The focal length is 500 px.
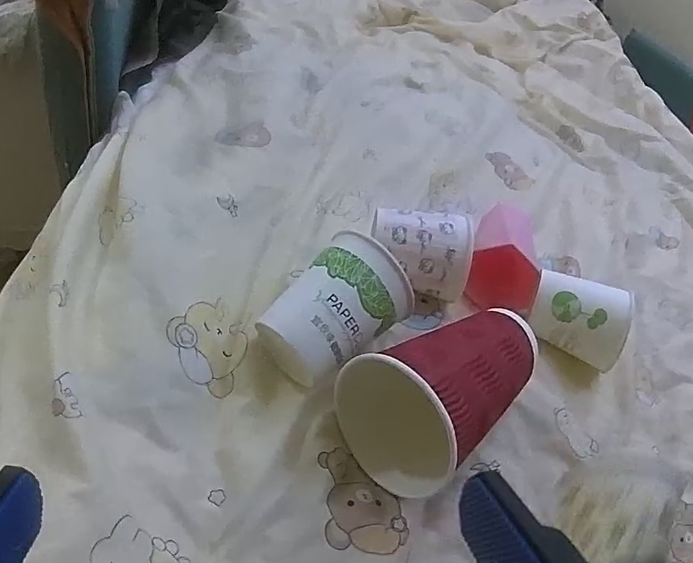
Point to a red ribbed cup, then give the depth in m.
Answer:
[439, 407], 0.231 m

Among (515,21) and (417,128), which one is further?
(515,21)

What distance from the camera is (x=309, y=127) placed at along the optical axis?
0.517 meters

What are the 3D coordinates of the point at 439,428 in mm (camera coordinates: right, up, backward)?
(47, -70, -233)

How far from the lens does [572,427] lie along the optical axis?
331mm

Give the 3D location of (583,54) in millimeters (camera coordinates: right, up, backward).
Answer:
(650, 601, -1104)

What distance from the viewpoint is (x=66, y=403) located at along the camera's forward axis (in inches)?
8.35

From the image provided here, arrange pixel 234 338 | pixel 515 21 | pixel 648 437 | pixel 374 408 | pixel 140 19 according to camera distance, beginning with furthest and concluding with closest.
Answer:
pixel 515 21 → pixel 140 19 → pixel 648 437 → pixel 234 338 → pixel 374 408

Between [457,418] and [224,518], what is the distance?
0.131 m

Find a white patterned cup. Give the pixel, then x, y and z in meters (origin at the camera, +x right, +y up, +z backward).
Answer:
[427,250], at (0.059, 0.023, -0.358)

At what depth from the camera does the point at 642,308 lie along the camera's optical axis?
45.9 cm

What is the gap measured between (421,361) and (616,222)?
0.436 metres

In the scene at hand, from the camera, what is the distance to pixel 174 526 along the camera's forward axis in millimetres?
215

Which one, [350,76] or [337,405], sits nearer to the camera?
[337,405]

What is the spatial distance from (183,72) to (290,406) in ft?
1.383

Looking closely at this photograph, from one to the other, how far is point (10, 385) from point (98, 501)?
0.313 ft

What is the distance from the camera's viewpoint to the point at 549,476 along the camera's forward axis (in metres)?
0.302

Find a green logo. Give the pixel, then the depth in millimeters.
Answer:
[584, 315], 356 millimeters

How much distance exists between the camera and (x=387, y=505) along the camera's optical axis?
0.868 feet

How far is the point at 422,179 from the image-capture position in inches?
20.53
